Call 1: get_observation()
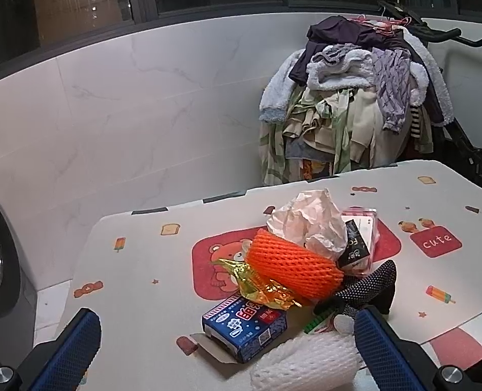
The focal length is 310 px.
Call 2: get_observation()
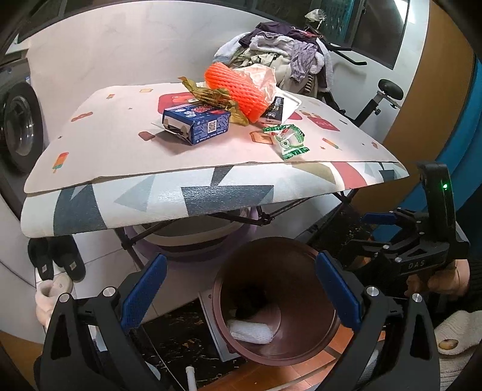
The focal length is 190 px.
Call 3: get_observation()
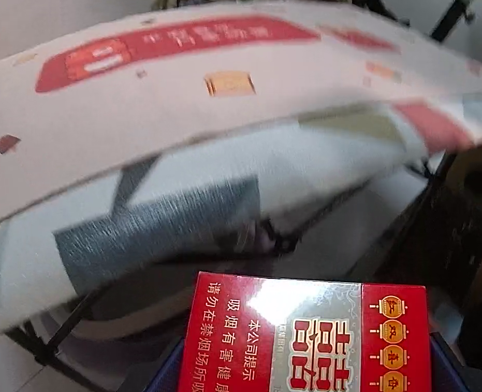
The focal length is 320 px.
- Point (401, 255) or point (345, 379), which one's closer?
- point (345, 379)
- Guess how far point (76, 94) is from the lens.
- 0.268 meters
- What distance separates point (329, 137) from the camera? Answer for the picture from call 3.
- 0.216 meters
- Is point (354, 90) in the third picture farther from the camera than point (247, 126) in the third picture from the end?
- no
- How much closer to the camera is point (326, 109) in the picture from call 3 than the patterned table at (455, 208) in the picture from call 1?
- 0.346 meters
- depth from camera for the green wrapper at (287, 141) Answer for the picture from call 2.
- 0.289 meters
